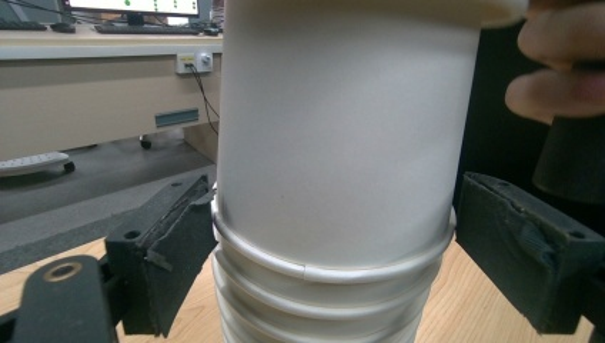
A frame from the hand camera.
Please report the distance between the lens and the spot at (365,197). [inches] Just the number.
2.7

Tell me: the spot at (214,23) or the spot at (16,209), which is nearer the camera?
spot at (16,209)

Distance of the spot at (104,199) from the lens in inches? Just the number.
58.2

